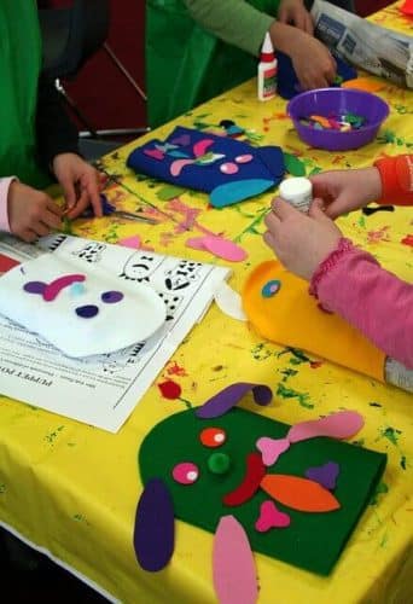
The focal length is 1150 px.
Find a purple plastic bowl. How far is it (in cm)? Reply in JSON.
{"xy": [337, 108], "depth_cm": 178.2}
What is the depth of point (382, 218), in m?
1.498
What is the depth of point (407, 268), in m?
1.388
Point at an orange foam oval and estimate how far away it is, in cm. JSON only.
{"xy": [298, 493], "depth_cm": 110.6}
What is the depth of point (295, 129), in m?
1.739
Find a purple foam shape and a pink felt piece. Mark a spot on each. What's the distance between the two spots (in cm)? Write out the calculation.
Purple foam shape: at (155, 527), depth ~ 109.6 cm
Pink felt piece: at (329, 427), depth ~ 117.8 cm
Offset across the image ~ 19.4 cm
Depth offset = 117.8 - 109.6 = 8.2 cm
Distance = sqrt(offset across the image**2 + depth offset**2) = sqrt(19.4**2 + 8.2**2) = 21.1 cm
